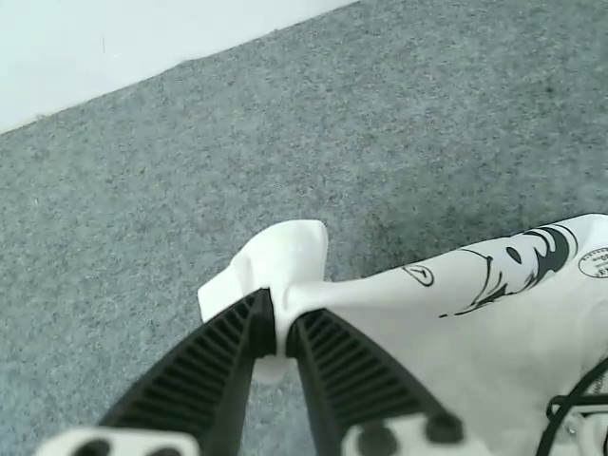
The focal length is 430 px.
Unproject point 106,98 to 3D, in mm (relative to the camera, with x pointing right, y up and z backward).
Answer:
(-221, 148, -487)

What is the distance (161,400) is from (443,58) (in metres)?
0.404

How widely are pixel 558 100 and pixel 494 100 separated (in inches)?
1.93

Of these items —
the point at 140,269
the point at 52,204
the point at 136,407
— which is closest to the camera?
the point at 136,407

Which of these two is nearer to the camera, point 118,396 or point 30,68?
point 118,396

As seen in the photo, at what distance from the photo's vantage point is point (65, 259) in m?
0.404

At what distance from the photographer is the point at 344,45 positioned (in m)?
0.438

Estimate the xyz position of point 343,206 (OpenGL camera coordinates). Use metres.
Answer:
(0.035, 0.019, -0.362)

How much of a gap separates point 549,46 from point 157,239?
15.41 inches

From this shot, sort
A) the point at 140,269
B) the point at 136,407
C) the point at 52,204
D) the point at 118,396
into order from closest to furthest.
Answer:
the point at 136,407 < the point at 118,396 < the point at 140,269 < the point at 52,204

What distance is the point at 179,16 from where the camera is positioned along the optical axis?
0.434m

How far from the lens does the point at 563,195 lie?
32.4 cm

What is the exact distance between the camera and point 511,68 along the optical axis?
0.380m

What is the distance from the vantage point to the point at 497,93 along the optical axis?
1.224 feet

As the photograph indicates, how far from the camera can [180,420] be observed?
0.082 metres

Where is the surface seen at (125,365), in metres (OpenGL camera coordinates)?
(-0.142, -0.109, -0.346)

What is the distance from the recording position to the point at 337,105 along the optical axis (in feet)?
1.338

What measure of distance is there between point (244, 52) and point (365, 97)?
0.153 meters

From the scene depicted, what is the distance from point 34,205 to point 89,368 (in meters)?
0.193

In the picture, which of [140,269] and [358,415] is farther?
[140,269]

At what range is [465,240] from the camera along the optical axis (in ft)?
1.070

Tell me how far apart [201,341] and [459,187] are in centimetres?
29.1

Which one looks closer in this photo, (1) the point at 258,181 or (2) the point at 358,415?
(2) the point at 358,415
